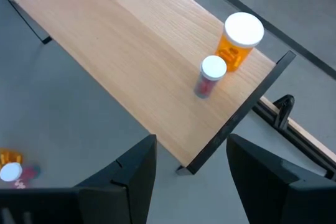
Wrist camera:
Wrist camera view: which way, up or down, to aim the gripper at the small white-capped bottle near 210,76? Up, in its own frame.
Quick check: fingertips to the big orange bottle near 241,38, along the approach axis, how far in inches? 5.4 inches more.
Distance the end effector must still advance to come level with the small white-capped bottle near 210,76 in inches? Still 4.3 inches.
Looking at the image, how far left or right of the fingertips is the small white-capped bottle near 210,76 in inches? Roughly 0.9 inches to the right.
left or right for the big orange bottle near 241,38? Going by the photo, right.
